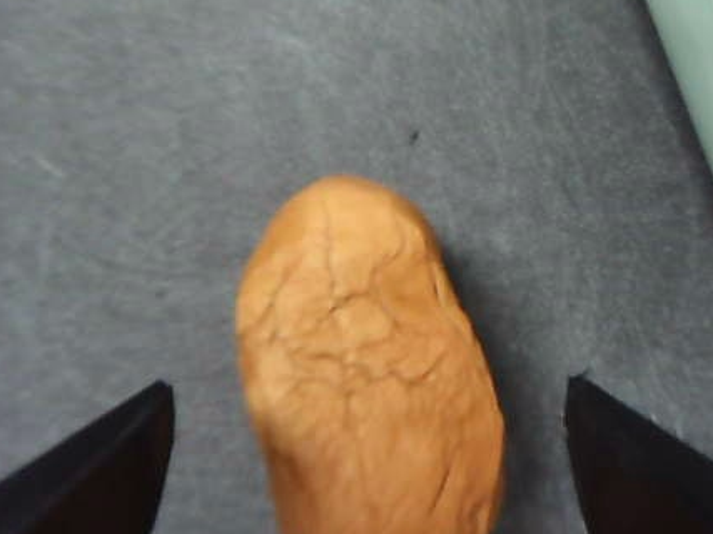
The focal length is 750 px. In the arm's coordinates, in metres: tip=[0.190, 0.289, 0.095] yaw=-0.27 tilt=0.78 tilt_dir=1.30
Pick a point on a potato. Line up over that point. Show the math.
Potato: at (369, 481)
Spot straight below the gripper: (371, 425)
Offset right in the image ≈ 0.000 m
Offset up in the image ≈ -0.010 m
Image right, in the arm's axes = (cos(yaw), sin(yaw)) = (cos(-0.27), sin(-0.27)) = (0.964, -0.267)
Image up, in the arm's axes = (-sin(yaw), cos(yaw)) = (0.267, 0.964)
Move = offset right × image right + offset up × image up = 0.000 × (0.964, -0.267) + (-0.010) × (0.267, 0.964) = (-0.003, -0.010) m
Target = tip + move = (0.190, 0.289) + (-0.003, -0.010) = (0.187, 0.279) m
Distance to move = √((-0.003)² + (-0.010)²) = 0.010 m
Lined up to begin with (within 0.02 m)? 0.010 < 0.02, so yes
